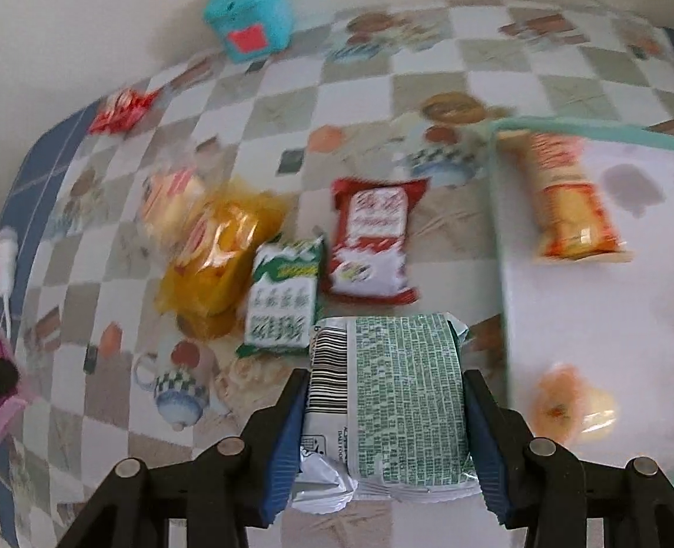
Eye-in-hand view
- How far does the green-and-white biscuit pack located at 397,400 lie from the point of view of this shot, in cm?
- 10 cm
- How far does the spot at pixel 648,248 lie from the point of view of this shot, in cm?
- 17 cm
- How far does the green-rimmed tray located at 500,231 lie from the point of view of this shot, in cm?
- 18 cm
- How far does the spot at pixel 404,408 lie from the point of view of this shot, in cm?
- 10 cm
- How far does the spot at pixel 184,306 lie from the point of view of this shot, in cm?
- 21 cm
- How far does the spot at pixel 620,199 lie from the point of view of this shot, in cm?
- 19 cm
